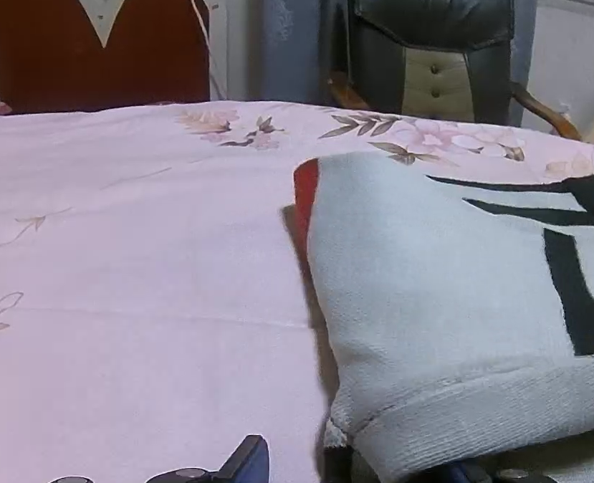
Estimate the distance from the camera to the small white sweater located at (443, 292). Reply in plain English.
About 169 millimeters.

camera-to-black chair located at (429, 41) minus camera-to-pink bedspread located at (29, 292)? Reply in plain English.
By about 996 millimeters.

Check whether point (161, 286) lies at a greater depth than point (32, 75).
No

How far are the black chair located at (429, 41) and the pink bedspread located at (29, 292) from each other? Reply in plain English.
Around 1201 millimeters.

what's the real distance the red scalloped headboard located at (58, 34) to point (161, 286)
Reply in plain English.
1561 millimeters or so.

From this vantage point, how far off is the red scalloped headboard located at (58, 34)? Reply in plain English.
I'd estimate 1470 millimeters.

What's the range from the camera to point (422, 142)? Reply in plain English.
That's 409 millimeters.

Which of these two is further from the camera: point (250, 183), point (281, 26)? Reply in plain English.
It's point (281, 26).

